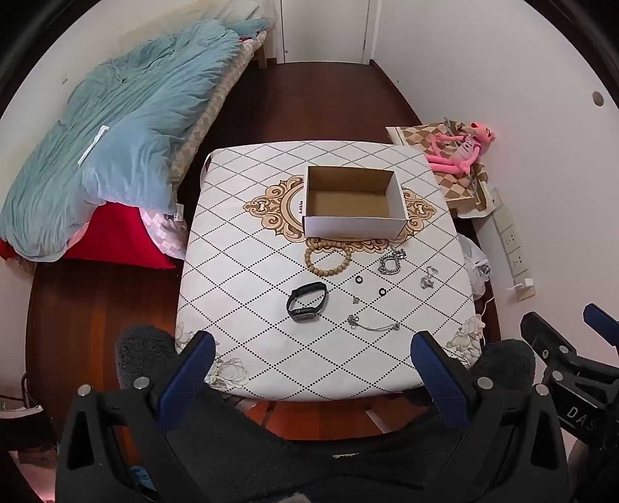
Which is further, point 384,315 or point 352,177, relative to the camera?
point 352,177

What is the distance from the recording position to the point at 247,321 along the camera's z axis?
0.388m

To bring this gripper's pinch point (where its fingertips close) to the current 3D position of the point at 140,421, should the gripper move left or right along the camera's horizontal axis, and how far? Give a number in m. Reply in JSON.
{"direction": "left", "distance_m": 0.051}

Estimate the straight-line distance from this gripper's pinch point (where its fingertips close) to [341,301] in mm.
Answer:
280

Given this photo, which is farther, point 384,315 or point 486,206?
point 486,206

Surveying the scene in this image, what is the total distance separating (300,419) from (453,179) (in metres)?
1.096

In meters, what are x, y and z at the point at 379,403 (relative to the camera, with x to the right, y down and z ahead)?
(0.241, 0.496, 0.712)

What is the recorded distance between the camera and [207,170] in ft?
1.758

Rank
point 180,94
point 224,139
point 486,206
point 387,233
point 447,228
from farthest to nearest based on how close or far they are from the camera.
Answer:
point 224,139 → point 486,206 → point 180,94 → point 447,228 → point 387,233

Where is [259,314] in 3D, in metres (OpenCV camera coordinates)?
(-0.089, 0.087, 0.393)

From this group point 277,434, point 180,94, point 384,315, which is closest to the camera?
point 384,315

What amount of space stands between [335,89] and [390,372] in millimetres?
1954

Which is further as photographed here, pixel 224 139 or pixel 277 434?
pixel 224 139

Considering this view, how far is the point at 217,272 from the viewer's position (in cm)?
42.2

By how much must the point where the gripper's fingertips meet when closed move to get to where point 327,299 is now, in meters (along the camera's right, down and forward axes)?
(0.027, 0.027, 0.276)

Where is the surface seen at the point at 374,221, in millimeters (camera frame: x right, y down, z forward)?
(109, -72, 397)

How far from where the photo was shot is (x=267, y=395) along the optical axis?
13.37 inches

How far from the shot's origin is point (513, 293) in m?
0.651

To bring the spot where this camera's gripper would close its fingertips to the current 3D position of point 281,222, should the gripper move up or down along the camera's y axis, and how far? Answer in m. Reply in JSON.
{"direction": "up", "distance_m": 0.116}

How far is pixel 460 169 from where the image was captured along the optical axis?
81.3 cm

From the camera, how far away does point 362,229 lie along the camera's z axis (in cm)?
42.2

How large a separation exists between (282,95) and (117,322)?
1814 mm

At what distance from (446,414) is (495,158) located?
103.6cm

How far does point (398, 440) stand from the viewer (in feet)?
0.911

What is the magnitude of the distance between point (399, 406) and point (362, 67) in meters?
2.774

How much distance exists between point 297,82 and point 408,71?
0.914 m

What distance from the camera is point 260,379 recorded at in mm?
350
